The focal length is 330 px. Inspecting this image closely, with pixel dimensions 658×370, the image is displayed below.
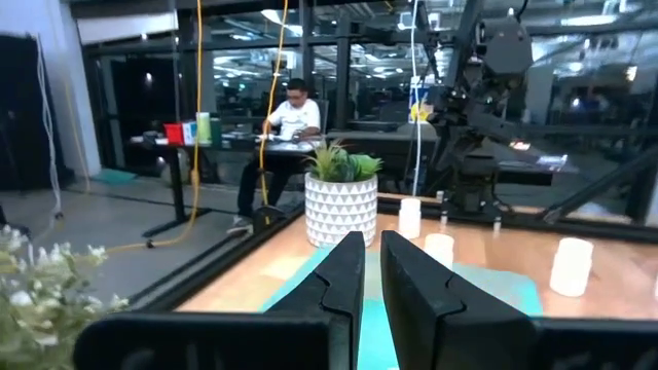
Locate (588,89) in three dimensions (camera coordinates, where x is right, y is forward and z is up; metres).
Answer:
(2.328, 2.990, 0.896)

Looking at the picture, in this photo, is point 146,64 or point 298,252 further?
point 146,64

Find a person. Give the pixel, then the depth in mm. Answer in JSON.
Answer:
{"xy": [283, 122], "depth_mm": 2301}

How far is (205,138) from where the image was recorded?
2252mm

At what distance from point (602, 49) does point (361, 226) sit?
3550 millimetres

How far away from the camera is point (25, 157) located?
334.3 cm

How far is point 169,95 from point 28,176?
1625 mm

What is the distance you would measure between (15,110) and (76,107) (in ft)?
1.995

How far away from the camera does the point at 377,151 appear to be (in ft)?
3.634

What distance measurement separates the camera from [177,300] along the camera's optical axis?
419 mm

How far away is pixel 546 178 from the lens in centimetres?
100.1

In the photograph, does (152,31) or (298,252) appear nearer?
(298,252)

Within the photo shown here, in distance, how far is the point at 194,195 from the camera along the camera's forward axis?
10.527 ft

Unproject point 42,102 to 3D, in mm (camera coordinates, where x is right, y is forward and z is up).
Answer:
(-3043, 3463, 907)

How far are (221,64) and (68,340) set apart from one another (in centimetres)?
393.3

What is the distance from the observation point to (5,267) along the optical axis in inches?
5.71

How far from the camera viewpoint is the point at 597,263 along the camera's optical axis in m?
0.547

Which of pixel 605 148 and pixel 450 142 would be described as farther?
pixel 605 148
